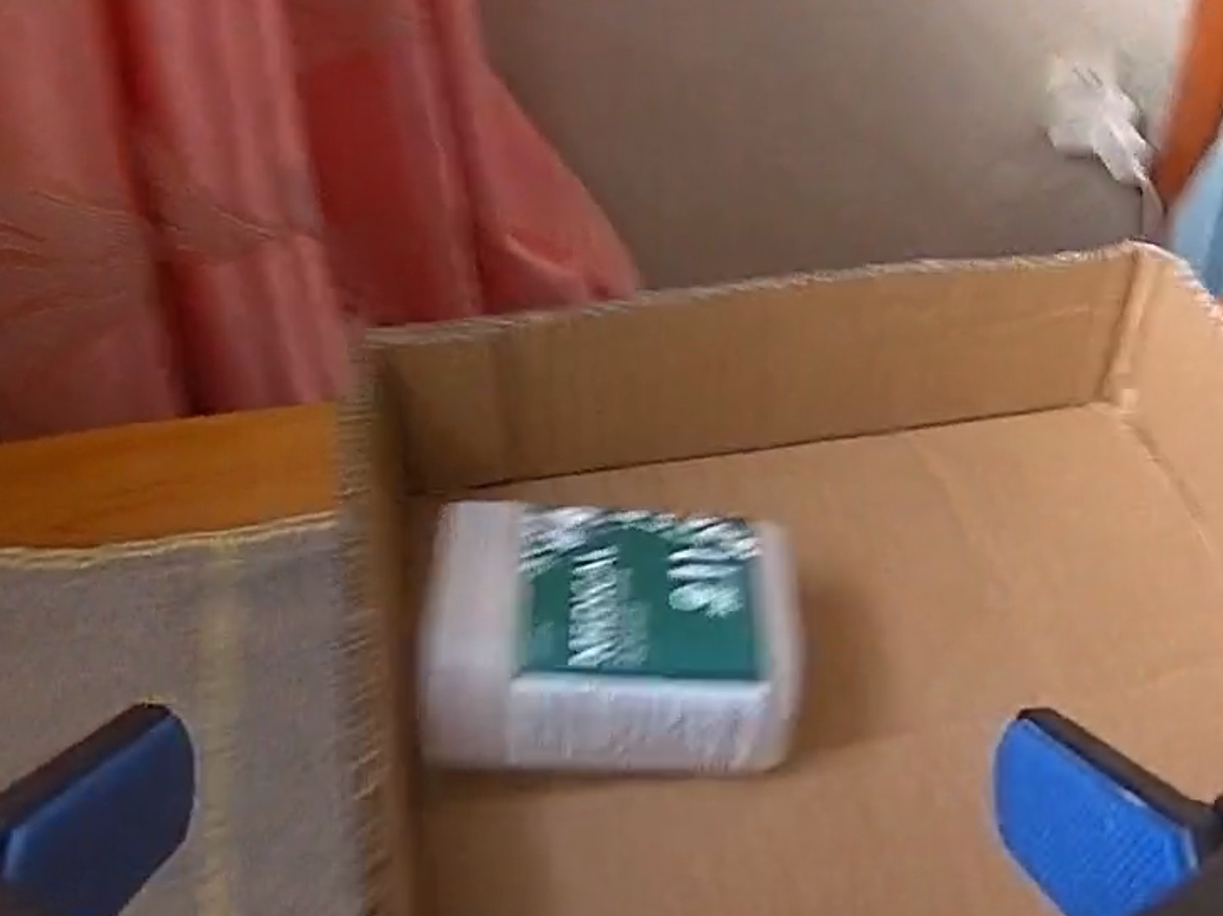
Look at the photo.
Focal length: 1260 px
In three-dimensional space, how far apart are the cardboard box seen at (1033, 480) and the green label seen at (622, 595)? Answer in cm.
16.0 cm.
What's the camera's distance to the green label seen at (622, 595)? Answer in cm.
28.4 cm.
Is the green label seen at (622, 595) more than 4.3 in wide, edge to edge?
No.
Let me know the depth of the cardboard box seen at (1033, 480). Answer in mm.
374 mm.
